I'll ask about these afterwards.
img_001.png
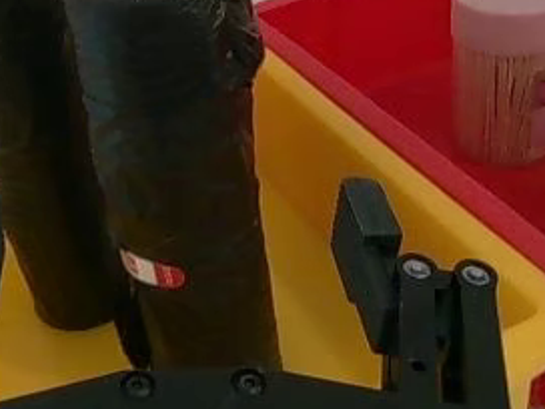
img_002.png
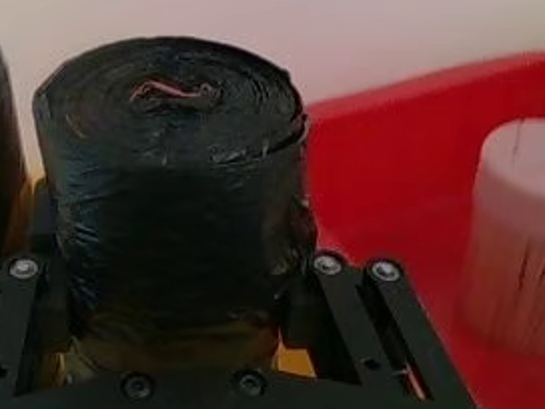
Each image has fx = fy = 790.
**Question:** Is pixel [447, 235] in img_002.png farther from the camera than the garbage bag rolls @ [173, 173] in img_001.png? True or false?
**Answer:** True

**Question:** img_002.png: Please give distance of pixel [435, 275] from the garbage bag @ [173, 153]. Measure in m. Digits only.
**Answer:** 0.257

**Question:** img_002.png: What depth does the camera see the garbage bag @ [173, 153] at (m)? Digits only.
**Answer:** 0.131

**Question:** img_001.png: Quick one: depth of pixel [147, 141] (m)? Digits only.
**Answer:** 0.208

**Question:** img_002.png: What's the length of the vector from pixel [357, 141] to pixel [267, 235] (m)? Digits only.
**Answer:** 0.227

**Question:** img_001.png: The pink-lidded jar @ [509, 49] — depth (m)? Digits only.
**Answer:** 0.342

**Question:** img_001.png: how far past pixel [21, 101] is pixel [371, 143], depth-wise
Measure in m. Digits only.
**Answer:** 0.039

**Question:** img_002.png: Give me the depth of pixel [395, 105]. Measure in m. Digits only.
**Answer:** 0.364

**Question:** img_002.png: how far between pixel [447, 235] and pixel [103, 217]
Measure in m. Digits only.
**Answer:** 0.278

